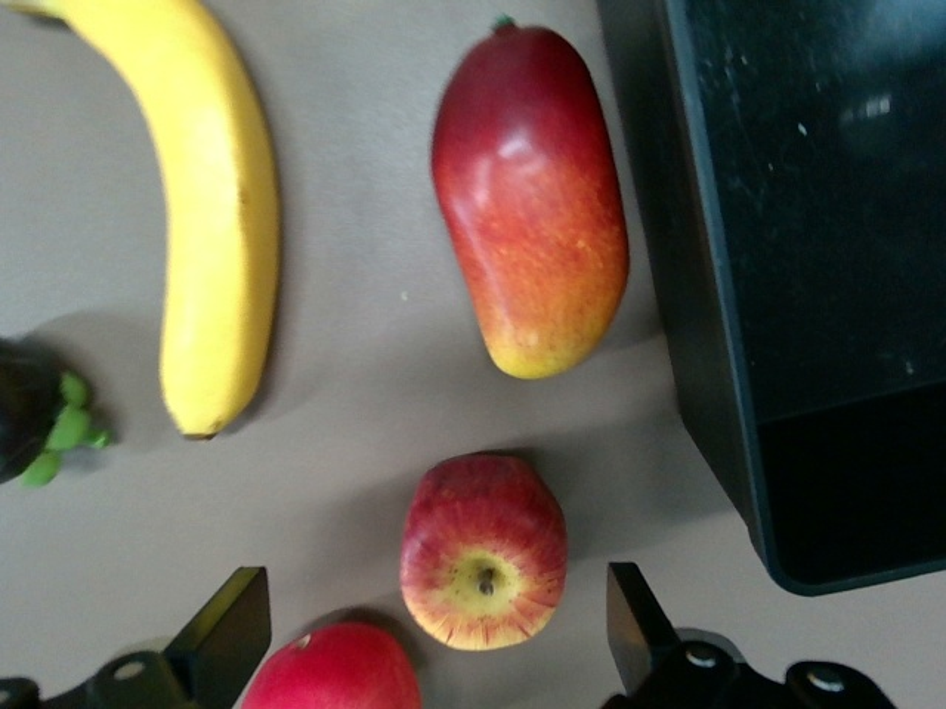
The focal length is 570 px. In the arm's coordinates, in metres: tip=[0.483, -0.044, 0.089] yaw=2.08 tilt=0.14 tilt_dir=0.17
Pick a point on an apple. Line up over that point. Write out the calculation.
Apple: at (484, 547)
Where the gripper would land: (454, 509)
Gap right in the image ≈ 0.011 m
Gap up in the image ≈ -0.012 m
Image right, in the arm's axes = (cos(yaw), sin(yaw)) = (cos(2.08), sin(2.08)) = (-0.487, 0.873)
Image up, in the arm's axes = (-sin(yaw), cos(yaw)) = (-0.873, -0.487)
Move = gap right × image right + gap up × image up = 0.011 × (-0.487, 0.873) + (-0.012) × (-0.873, -0.487) = (0.005, 0.015) m
New position = tip + move = (0.483, -0.044) + (0.005, 0.015) = (0.488, -0.029) m
Distance to move = √(0.005² + 0.015²) = 0.016 m
Lined up to begin with (within 0.02 m)? 0.016 < 0.02, so yes
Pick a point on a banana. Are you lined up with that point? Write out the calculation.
Banana: at (175, 58)
Where the gripper would land: (454, 509)
Gap right in the image ≈ -0.095 m
Gap up in the image ≈ 0.158 m
Image right, in the arm's axes = (cos(yaw), sin(yaw)) = (cos(2.08), sin(2.08)) = (-0.487, 0.873)
Image up, in the arm's axes = (-sin(yaw), cos(yaw)) = (-0.873, -0.487)
Move = gap right × image right + gap up × image up = -0.095 × (-0.487, 0.873) + 0.158 × (-0.873, -0.487) = (-0.092, -0.160) m
New position = tip + move = (0.483, -0.044) + (-0.092, -0.160) = (0.391, -0.204) m
Distance to move = √((-0.092)² + (-0.160)²) = 0.185 m
Lined up (within 0.02 m)? 0.185 ≥ 0.02, so no
